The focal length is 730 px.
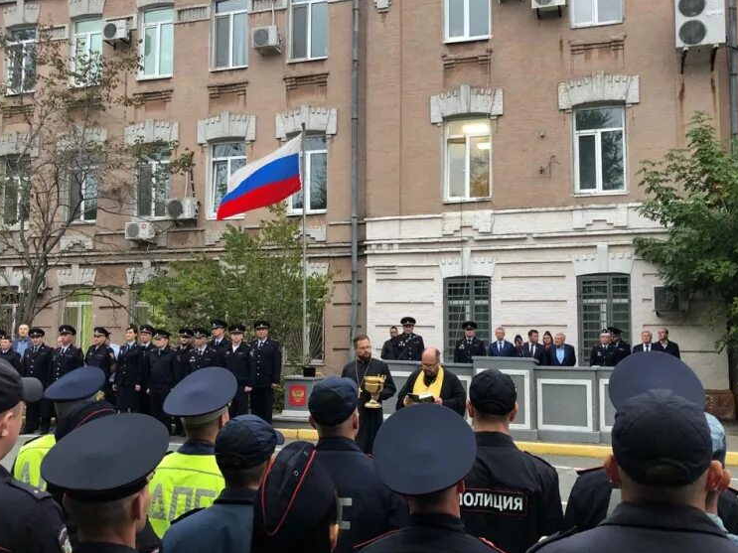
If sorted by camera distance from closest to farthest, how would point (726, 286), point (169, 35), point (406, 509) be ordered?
1. point (406, 509)
2. point (726, 286)
3. point (169, 35)

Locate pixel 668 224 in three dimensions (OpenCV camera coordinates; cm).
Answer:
(632, -109, 1534)

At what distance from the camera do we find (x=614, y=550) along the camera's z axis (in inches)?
73.6

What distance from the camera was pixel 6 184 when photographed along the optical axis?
19.8 meters

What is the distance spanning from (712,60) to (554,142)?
12.0ft

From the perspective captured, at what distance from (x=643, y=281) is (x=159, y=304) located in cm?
1081

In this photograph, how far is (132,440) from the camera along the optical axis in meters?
2.42

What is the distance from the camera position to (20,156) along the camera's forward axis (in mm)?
20511

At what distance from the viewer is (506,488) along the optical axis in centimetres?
369

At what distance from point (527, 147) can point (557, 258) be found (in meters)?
2.71

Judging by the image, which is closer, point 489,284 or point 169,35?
point 489,284

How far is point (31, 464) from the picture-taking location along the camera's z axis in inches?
171

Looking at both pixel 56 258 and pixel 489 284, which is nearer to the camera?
pixel 489 284

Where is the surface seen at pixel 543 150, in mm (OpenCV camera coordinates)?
(4018, -2899, 16729)

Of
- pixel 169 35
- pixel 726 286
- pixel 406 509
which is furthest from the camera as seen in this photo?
pixel 169 35

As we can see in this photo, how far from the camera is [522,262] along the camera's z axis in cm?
1649

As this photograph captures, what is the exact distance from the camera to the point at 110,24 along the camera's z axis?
20405 mm

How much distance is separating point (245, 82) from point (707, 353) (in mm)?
13127

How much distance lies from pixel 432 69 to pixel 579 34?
11.4ft

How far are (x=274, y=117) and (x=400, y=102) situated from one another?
3559 millimetres

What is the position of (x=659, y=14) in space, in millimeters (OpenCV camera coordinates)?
(6405, -5791, 16064)

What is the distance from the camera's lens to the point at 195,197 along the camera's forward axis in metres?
19.8
